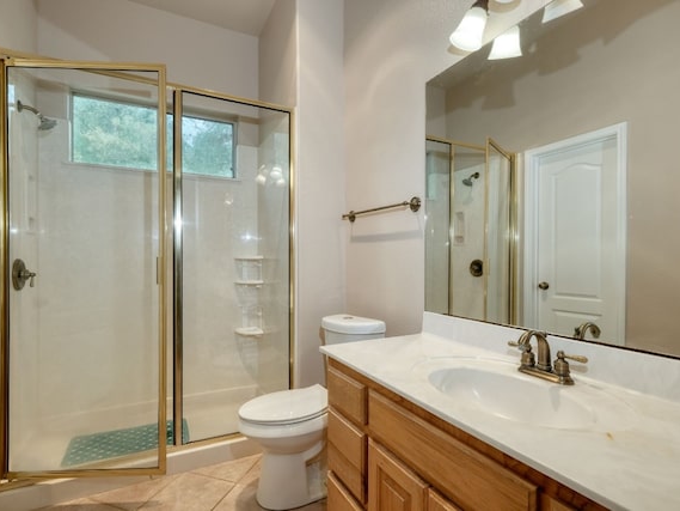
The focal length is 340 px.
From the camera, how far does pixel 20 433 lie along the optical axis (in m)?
1.65

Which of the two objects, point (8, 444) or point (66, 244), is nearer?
point (8, 444)

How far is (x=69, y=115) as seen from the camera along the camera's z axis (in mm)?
2035

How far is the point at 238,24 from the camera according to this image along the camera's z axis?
267 cm

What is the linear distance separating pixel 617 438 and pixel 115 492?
2.09 metres

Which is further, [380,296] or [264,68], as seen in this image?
[264,68]

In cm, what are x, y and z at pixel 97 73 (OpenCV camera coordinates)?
(-131, -98, 179)

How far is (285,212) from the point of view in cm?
227

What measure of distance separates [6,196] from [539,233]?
2300 mm

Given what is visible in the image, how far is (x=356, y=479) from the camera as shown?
3.54 feet

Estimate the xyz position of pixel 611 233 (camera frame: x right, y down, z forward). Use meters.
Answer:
(0.75, -0.06, 0.97)

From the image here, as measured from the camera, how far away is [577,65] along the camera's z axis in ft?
3.44

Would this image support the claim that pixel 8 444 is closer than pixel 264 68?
Yes

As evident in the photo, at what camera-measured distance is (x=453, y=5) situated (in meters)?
1.47

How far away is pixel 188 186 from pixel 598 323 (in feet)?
8.22

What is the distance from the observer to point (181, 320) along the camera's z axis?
6.89ft

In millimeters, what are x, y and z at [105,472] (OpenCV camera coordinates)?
(-1121, 1033, 1591)

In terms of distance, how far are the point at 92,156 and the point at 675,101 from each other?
278 cm

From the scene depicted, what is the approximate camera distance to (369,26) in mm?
2011

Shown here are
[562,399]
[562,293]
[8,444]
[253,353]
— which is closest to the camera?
[562,399]

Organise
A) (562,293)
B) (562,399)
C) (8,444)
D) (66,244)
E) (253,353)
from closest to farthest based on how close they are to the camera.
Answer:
(562,399), (562,293), (8,444), (66,244), (253,353)

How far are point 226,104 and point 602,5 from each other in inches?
80.0

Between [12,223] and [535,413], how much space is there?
7.59ft
